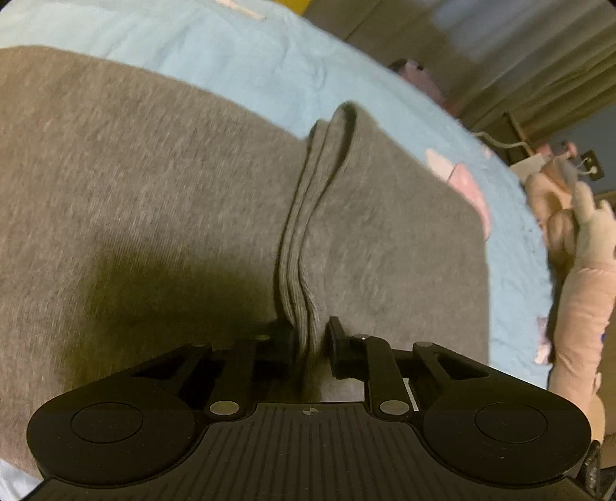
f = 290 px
What is the true 3D distance from the spot at pixel x=387, y=408 to the grey pants seen at x=154, y=185 (mm)? Roughly is fine.
That's roughly 141 mm.
If I'm looking through this camera, how far away is the sheet seen at x=270, y=58 (mm)? Roughly is fine.
About 268 mm.
What's the depth to the grey pants seen at x=154, y=185 (mm)? Roughly is fine.
Estimated at 130 mm.
